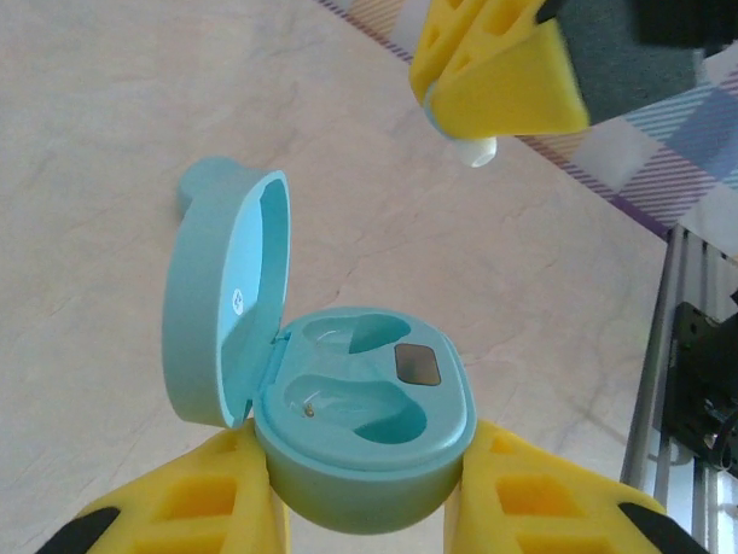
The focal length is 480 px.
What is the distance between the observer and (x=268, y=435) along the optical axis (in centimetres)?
7.3

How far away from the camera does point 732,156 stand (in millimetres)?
616

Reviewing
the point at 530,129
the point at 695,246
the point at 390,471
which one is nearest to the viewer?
the point at 390,471

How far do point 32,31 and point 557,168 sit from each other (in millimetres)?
611

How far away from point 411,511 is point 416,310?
0.297m

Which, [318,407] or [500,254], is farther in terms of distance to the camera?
[500,254]

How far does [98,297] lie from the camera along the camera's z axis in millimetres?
275

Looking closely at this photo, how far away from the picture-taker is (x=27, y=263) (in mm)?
271

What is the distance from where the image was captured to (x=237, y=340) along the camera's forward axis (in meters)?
0.094

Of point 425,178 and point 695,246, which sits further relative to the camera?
point 695,246

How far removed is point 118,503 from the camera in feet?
0.199

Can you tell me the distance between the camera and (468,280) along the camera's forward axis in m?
0.415

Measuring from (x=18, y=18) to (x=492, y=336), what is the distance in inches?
19.84

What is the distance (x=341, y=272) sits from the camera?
36.4 centimetres

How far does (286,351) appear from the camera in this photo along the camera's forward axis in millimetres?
95

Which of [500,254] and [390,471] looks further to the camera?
[500,254]

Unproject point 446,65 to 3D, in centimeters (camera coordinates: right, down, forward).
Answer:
(2.1, -5.6, 12.6)

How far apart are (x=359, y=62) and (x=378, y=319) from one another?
0.609 meters

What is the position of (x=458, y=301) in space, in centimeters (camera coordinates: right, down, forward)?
(7.4, 2.0, 39.3)

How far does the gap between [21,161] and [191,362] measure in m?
0.347

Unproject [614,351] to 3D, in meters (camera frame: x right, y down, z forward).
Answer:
(0.220, 0.067, 0.426)

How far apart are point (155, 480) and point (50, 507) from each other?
18.9 centimetres

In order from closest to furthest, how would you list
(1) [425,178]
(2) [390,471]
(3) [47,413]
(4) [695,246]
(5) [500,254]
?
1. (2) [390,471]
2. (3) [47,413]
3. (5) [500,254]
4. (1) [425,178]
5. (4) [695,246]
